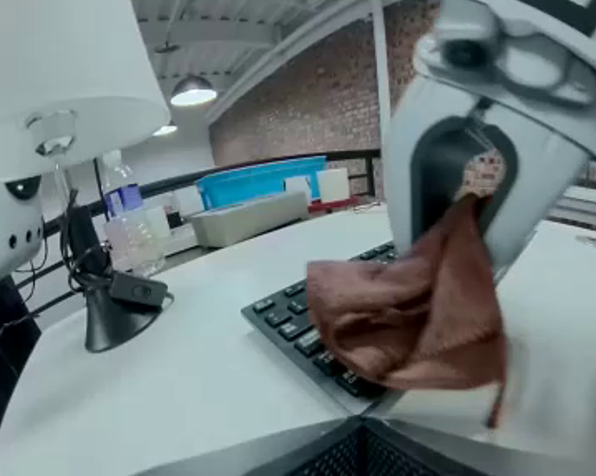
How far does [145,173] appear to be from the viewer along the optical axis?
16.616ft

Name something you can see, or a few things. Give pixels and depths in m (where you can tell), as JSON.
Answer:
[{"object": "keyboard", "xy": [291, 319], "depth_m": 0.166}, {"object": "cloth", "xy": [415, 312], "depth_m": 0.094}, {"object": "lamp", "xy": [60, 72]}]

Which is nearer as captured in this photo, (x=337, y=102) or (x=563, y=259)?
(x=563, y=259)

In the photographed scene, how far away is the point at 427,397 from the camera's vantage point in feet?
0.322

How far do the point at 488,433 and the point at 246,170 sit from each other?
0.814m

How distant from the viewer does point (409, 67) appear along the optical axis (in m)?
1.959

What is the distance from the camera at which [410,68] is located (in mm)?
1949

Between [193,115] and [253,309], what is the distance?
256.20 inches

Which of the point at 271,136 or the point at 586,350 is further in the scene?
the point at 271,136

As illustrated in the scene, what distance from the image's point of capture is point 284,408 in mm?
117

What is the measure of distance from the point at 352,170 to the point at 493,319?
2.719 metres

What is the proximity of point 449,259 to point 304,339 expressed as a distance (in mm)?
93

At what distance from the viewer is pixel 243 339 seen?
0.190 meters

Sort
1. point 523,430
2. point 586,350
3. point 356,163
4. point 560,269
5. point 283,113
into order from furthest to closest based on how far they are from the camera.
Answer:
point 283,113 → point 356,163 → point 560,269 → point 586,350 → point 523,430

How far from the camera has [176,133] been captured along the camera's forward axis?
5.406m

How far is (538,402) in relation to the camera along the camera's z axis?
2.75 inches

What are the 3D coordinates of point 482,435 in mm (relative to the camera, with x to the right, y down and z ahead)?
(79, 86, 68)

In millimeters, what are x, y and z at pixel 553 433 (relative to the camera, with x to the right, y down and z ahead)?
(112, 84, 52)
